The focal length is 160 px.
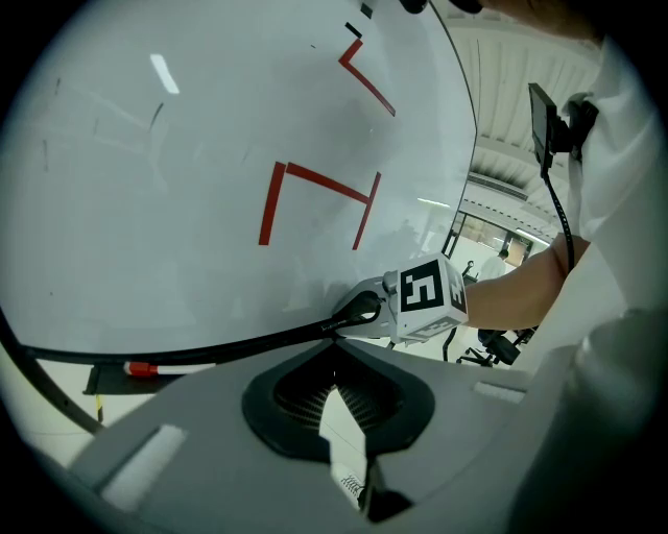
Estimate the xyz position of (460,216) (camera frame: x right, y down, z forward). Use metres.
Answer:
(4.546, -1.779, 4.649)

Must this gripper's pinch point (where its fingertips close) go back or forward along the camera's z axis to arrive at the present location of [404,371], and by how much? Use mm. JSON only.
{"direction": "back", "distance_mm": 54}

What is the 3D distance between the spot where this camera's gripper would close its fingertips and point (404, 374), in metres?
0.06

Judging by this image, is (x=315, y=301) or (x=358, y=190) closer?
(x=358, y=190)

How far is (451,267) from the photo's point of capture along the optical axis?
153 mm

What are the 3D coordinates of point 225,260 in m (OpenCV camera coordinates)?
(-0.102, -0.005, 0.131)

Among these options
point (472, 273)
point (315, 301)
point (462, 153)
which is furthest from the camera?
point (472, 273)

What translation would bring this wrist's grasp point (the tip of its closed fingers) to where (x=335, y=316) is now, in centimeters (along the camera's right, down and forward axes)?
(-0.6, 3.8, 16.3)

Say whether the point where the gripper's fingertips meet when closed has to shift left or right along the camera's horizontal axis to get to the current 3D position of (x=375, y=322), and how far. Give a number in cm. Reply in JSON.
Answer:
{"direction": "right", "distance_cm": 5.1}

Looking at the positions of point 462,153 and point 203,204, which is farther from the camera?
point 462,153

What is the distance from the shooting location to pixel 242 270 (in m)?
0.15

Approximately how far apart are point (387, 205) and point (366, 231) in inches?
2.46

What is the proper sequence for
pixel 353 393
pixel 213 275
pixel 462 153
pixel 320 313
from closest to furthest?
pixel 353 393, pixel 213 275, pixel 320 313, pixel 462 153

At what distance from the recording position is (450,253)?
4.79 m

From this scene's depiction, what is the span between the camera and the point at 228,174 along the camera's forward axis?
0.10 meters

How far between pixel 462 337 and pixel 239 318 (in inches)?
113.99

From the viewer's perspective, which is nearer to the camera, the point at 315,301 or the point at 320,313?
the point at 315,301

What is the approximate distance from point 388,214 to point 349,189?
0.11 meters

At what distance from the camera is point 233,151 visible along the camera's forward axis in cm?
9.6

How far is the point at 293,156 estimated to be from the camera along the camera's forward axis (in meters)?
0.13

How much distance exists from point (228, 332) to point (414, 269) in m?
0.24

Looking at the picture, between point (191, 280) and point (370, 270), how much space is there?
0.912 ft

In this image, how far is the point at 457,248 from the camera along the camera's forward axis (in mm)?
4653

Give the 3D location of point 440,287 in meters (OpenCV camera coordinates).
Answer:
(0.106, 0.022, 0.139)

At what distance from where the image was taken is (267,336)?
0.672ft

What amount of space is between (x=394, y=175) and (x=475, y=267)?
6024 mm

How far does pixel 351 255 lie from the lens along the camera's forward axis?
0.25 meters
